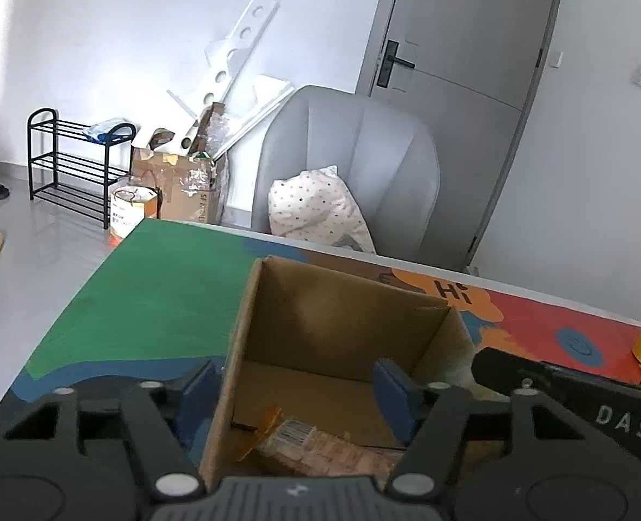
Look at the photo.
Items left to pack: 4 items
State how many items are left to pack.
There are 4 items left to pack.
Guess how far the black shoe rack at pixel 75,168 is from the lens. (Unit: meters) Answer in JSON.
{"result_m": 1.904}
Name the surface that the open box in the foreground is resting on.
A colourful tabletop
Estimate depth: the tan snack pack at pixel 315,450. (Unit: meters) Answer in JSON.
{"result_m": 0.221}
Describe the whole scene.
An open cardboard box with a packaged item inside sits on a colourful tabletop, with dark gripper parts in the foreground. Behind the table is a gray chair holding a spotted cushion. A black rack, another cardboard box and some white pieces stand near the wall, and there is a closed gray door.
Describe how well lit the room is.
The room is brightly lit, with the pale walls and floor clearly visible.
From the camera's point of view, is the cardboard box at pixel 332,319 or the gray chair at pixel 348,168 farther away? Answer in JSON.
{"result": "gray chair"}
